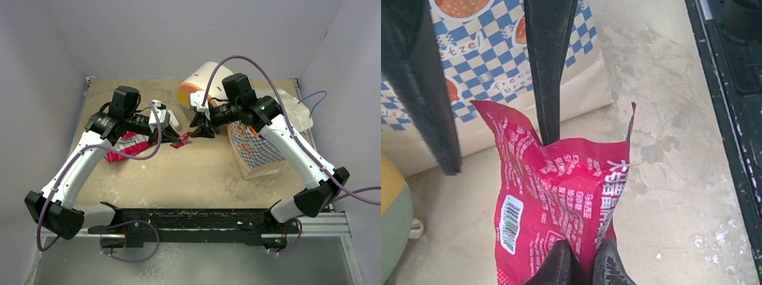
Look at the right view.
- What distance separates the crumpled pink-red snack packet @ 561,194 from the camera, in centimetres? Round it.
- Depth: 12 centimetres.
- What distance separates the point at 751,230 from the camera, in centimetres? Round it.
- Depth: 43 centimetres.
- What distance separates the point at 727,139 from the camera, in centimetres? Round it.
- Depth: 48 centimetres.
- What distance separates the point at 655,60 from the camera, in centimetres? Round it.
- Depth: 56 centimetres.
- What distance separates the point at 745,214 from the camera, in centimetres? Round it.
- Depth: 44 centimetres.
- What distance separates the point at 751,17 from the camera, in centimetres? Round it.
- Depth: 49 centimetres.
